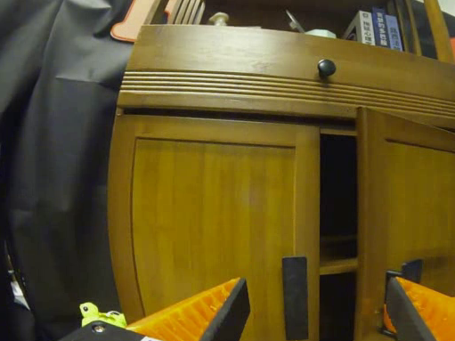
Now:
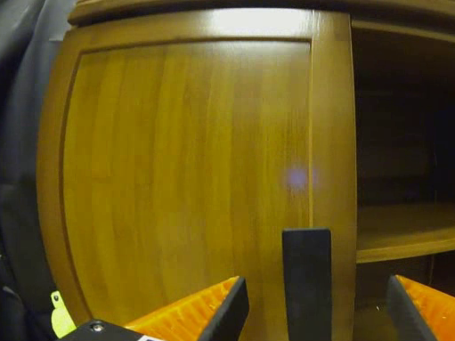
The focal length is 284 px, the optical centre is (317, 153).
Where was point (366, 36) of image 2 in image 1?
[329, 139]
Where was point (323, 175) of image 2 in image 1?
[300, 228]
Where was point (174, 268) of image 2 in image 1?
[214, 280]
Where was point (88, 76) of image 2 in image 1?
[147, 157]
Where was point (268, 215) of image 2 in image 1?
[270, 249]
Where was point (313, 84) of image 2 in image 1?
[295, 176]
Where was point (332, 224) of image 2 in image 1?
[307, 254]
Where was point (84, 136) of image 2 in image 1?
[148, 201]
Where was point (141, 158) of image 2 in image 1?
[193, 217]
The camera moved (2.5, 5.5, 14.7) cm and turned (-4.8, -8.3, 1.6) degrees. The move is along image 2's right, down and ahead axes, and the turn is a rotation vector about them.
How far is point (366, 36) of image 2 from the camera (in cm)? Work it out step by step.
Same point in image 1: (329, 139)
Lens distortion: too large to triangulate
Depth: about 23.0 cm
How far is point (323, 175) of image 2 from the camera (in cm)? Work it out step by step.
Same point in image 1: (300, 228)
Lens distortion: too large to triangulate
Depth: about 17.9 cm
